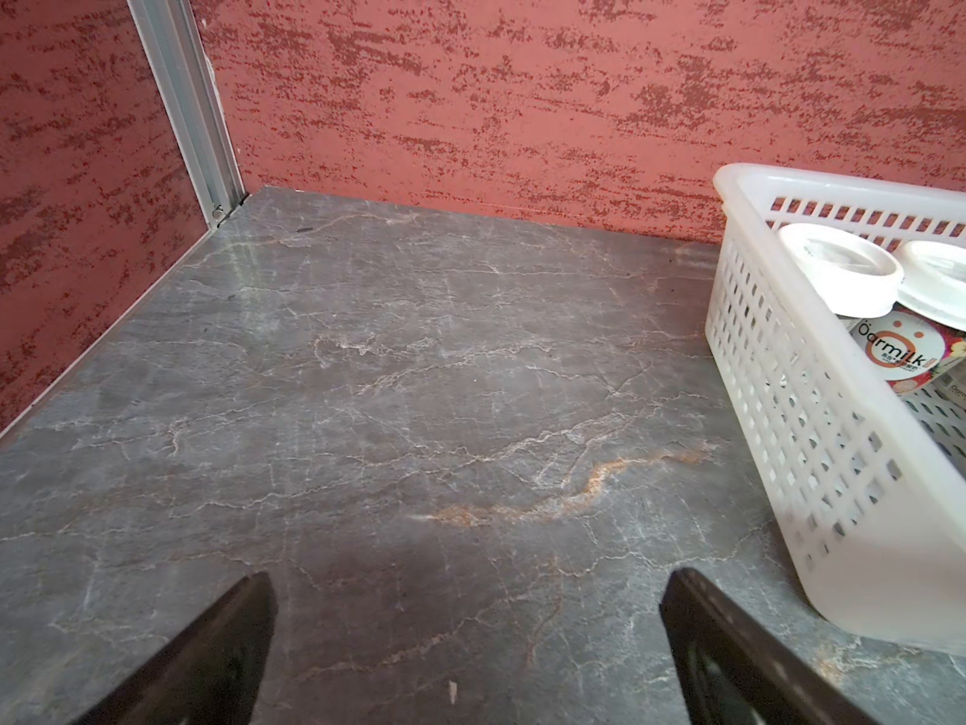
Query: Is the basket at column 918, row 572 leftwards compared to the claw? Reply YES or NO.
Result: NO
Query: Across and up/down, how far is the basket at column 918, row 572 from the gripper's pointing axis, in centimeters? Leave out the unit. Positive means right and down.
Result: [14.0, 2.4]
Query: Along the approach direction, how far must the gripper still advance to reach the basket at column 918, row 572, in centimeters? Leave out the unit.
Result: 2.3
